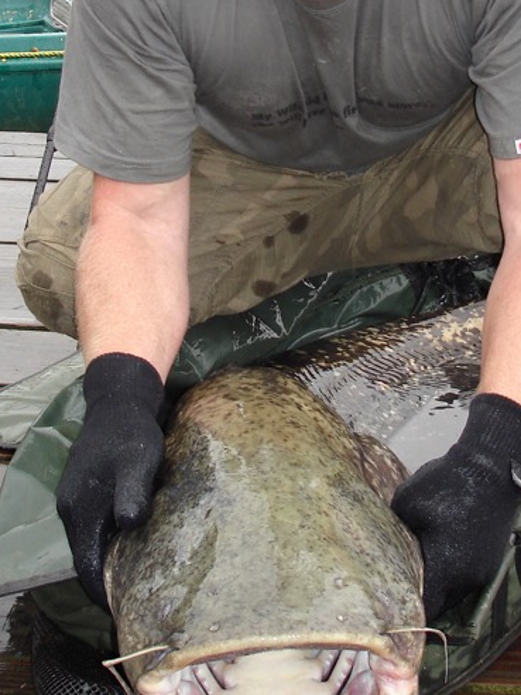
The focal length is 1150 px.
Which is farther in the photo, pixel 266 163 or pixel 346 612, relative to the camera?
pixel 266 163

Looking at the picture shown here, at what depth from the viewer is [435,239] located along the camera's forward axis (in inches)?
94.4

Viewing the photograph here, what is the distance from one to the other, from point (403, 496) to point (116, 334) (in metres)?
0.51

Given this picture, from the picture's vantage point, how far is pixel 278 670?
130 cm

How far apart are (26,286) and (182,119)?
0.62 m

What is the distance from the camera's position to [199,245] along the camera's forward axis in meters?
2.35

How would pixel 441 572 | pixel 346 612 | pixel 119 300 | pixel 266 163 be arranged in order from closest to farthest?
1. pixel 346 612
2. pixel 441 572
3. pixel 119 300
4. pixel 266 163

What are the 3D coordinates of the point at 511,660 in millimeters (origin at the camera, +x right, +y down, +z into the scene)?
(395, 486, 1868)

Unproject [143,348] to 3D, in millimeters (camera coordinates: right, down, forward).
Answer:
(-182, -1, 1810)

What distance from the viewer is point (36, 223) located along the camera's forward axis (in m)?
2.41

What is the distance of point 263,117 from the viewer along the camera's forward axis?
2.13 meters

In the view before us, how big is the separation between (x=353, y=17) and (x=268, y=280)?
64 centimetres

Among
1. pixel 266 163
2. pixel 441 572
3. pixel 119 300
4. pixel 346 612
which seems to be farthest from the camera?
pixel 266 163

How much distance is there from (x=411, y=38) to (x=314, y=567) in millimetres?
1043

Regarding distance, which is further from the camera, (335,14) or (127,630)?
(335,14)

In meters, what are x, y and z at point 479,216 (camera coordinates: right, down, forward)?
(0.44, -0.26, 2.31)

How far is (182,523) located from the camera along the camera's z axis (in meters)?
1.47

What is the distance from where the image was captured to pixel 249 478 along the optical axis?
1516 mm

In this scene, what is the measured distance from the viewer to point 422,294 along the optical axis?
2.50 meters

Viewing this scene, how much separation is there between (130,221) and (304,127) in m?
0.40

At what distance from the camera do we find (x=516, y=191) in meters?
1.90

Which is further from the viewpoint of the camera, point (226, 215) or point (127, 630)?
point (226, 215)

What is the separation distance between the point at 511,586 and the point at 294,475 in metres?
0.48
